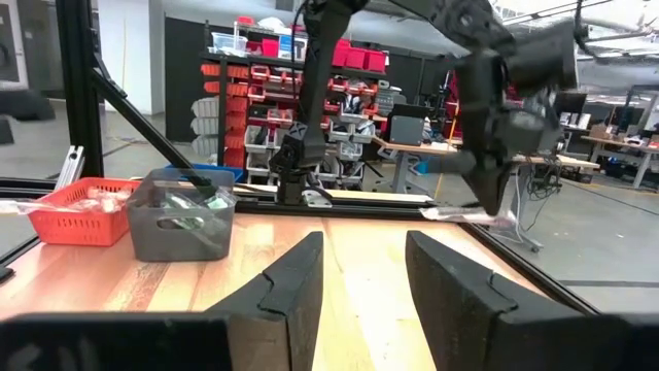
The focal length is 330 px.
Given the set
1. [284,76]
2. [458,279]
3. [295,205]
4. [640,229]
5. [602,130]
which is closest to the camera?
[458,279]

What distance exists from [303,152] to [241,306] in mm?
559

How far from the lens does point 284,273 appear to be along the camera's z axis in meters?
0.074

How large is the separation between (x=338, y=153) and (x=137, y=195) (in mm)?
1808

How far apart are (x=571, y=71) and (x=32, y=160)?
161.05 inches

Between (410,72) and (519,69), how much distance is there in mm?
4190

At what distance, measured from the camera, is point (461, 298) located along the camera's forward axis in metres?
0.067

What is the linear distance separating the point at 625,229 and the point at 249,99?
149.51 inches

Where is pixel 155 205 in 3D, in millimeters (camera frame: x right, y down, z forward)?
(-282, 30, 533)

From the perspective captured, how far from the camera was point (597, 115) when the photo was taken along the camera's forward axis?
4.872 meters

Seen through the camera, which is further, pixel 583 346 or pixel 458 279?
pixel 458 279

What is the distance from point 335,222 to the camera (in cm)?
64.3

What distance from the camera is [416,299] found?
0.093m

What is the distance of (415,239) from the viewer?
95 mm

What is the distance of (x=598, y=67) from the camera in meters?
4.724

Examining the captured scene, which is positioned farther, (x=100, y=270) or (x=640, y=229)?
(x=640, y=229)

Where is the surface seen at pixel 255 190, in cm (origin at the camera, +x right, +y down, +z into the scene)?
(-16.7, 0.8, 74.2)

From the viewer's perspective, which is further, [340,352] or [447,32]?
[447,32]

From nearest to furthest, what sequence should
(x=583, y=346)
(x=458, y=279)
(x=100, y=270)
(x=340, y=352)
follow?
(x=583, y=346)
(x=458, y=279)
(x=340, y=352)
(x=100, y=270)

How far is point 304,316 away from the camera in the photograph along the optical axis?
7.3cm

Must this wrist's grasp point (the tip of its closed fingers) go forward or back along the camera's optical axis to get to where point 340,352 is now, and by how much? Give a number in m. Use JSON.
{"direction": "forward", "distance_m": 0.221}

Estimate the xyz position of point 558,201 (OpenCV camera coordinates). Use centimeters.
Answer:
(277.4, 17.9, 402.8)

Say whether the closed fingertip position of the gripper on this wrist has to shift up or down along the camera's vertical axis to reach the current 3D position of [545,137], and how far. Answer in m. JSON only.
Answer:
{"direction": "up", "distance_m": 0.075}

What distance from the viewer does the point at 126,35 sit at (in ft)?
14.069

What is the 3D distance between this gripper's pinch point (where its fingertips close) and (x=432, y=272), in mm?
32

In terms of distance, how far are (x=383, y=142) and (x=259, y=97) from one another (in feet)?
2.844

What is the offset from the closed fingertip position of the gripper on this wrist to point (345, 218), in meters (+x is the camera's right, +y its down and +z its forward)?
(0.018, 0.045, 0.550)
